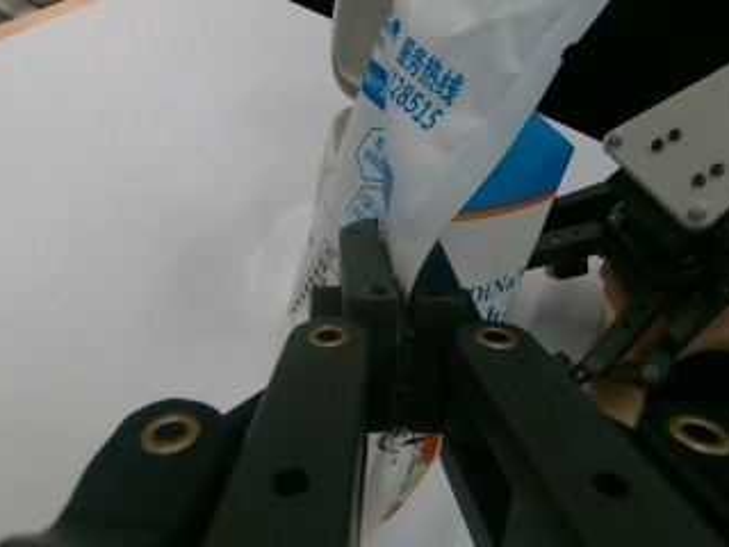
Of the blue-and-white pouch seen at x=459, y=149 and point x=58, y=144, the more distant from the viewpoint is point x=58, y=144.
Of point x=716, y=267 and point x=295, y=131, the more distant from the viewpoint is point x=295, y=131.
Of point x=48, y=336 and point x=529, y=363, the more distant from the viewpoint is point x=48, y=336.
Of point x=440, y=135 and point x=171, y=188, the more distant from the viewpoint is point x=171, y=188.
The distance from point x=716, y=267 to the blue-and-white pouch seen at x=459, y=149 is 175 millimetres.
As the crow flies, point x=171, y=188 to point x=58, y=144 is 85 millimetres.
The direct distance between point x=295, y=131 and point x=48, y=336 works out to 226 millimetres.
